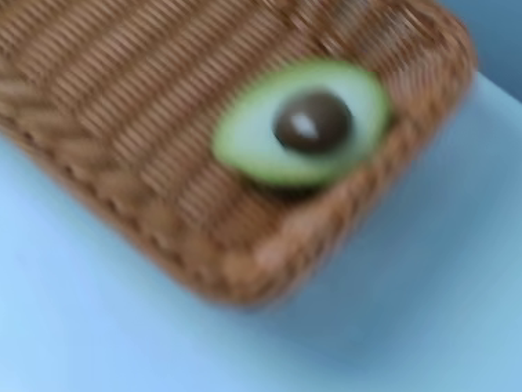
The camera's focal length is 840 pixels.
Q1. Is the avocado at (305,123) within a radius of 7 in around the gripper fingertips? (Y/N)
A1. N

